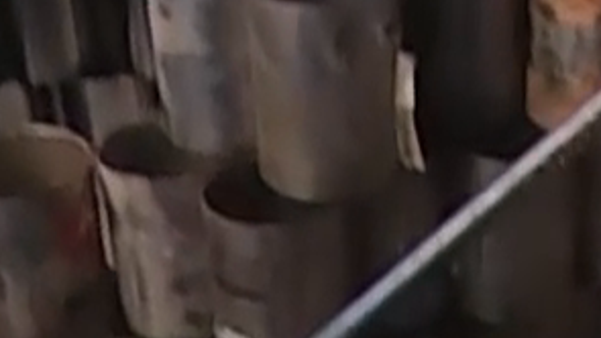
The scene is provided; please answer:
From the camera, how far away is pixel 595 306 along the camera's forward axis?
101.5 cm

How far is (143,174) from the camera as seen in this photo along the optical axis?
92.9 cm

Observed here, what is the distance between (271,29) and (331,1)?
45mm

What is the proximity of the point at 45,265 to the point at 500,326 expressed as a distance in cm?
30.4

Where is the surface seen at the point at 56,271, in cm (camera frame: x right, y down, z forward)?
(-15.6, 6.6, 94.4)

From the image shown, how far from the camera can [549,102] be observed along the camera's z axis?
2.951 feet

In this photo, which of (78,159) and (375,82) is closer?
(375,82)

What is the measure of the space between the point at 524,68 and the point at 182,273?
0.843 ft

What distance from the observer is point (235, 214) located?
2.859ft

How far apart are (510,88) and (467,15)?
69 mm

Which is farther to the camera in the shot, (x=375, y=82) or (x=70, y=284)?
(x=70, y=284)

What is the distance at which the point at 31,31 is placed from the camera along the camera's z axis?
159.4 cm

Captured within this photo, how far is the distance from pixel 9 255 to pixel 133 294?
0.272ft

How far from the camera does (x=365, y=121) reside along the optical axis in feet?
2.79

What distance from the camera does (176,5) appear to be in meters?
0.90

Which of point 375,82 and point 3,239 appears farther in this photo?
point 3,239

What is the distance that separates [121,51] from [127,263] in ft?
2.27

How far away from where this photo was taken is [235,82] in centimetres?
91.9

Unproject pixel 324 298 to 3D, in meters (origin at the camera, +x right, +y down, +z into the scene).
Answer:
(0.015, 0.080, 0.891)

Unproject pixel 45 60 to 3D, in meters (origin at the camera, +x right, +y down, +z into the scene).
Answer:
(-0.278, -0.119, 1.617)

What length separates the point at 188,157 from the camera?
946mm
